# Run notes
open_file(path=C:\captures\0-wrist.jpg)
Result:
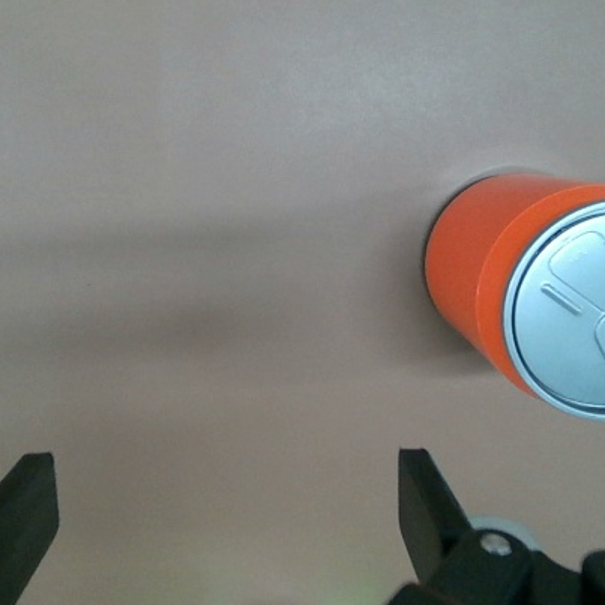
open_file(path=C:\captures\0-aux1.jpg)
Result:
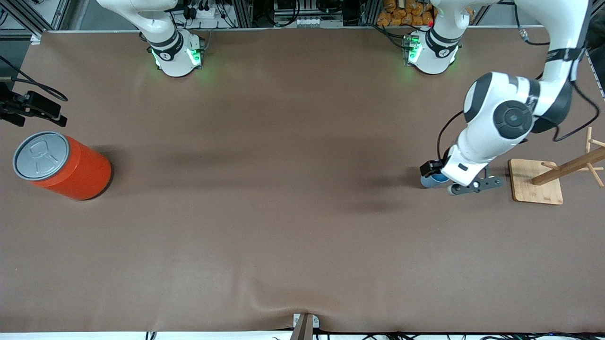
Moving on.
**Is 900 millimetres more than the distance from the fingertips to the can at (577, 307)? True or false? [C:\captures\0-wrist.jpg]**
true

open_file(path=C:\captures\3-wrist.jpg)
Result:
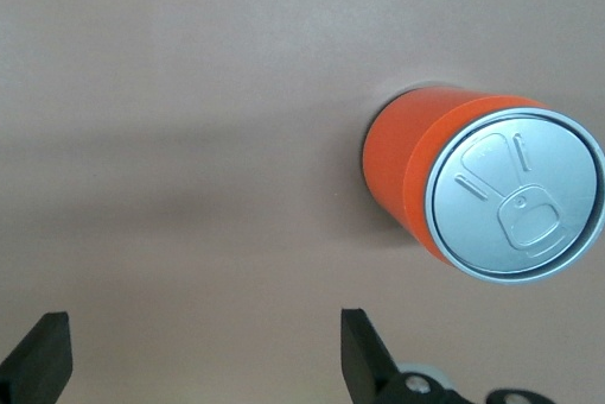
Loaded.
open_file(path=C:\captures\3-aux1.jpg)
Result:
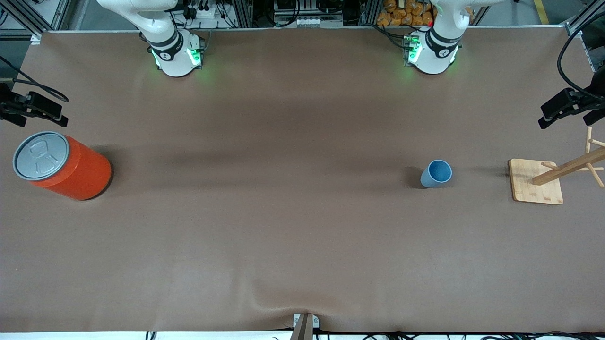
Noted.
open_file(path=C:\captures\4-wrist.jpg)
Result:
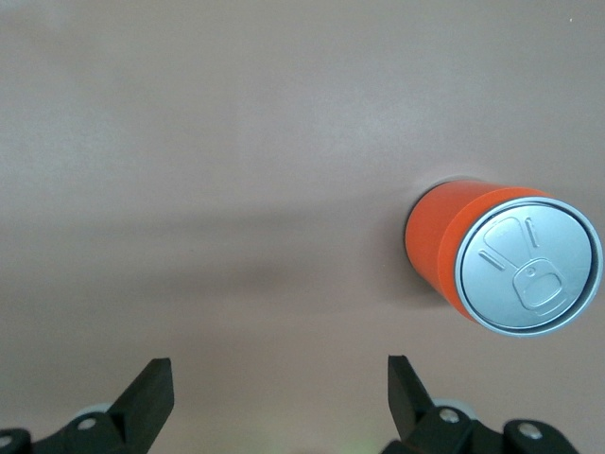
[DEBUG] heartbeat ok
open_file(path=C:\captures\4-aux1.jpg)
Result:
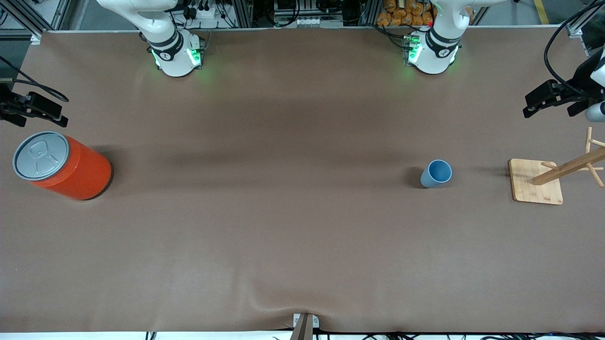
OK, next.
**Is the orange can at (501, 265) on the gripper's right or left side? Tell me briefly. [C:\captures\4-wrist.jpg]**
Right for the orange can at (501, 265).

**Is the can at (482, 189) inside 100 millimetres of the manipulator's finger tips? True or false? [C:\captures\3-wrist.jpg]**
false

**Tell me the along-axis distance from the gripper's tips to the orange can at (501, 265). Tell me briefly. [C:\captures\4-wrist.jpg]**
About 247 millimetres along the axis.

